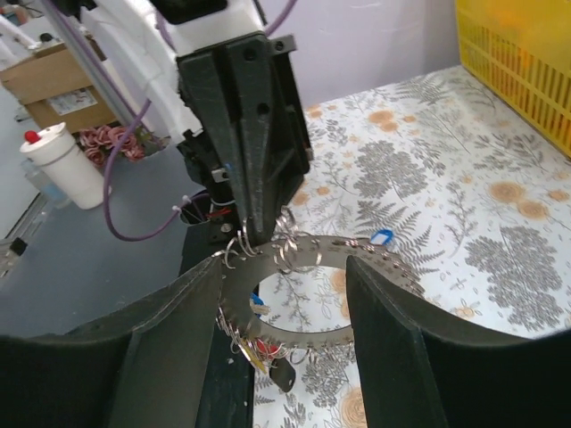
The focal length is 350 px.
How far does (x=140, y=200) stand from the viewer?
27.58 inches

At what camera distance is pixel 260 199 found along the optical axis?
20.2 centimetres

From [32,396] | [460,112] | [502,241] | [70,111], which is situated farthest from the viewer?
[70,111]

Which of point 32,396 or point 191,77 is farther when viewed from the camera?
point 191,77

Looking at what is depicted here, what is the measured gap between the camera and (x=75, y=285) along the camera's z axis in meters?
0.572

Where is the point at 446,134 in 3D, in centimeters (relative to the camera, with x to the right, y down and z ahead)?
(26.0, -13.6, 56.4)

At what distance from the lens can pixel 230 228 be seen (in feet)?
1.791

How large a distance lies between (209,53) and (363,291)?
16.8cm

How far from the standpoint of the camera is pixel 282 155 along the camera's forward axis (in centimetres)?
23.5

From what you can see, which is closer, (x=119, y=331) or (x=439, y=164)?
(x=119, y=331)

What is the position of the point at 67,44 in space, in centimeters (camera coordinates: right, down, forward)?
(-43.3, -34.5, 68.7)

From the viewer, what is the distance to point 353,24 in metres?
0.711

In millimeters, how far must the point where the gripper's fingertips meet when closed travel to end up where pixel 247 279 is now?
60

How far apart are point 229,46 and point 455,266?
13.17 inches

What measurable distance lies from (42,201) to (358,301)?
0.940m

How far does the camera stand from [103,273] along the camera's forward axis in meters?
0.573

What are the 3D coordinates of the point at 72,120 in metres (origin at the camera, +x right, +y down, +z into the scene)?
(-0.563, -0.256, 0.916)

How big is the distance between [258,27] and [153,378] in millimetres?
209

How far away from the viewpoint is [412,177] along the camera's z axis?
20.31 inches

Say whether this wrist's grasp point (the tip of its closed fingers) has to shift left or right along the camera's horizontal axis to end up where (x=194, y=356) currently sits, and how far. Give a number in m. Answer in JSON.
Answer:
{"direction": "left", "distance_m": 0.026}

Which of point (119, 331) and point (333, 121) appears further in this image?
point (333, 121)

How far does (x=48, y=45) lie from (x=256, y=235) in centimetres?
123.2

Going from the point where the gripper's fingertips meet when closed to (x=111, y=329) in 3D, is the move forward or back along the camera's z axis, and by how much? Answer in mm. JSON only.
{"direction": "back", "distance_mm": 79}

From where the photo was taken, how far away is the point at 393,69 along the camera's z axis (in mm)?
775

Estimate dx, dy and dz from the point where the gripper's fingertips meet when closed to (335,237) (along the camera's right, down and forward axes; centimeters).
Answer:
(2.9, -0.8, 4.7)

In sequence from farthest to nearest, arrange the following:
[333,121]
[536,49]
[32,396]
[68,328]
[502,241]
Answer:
[333,121] → [68,328] → [536,49] → [502,241] → [32,396]

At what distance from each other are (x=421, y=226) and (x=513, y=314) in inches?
5.72
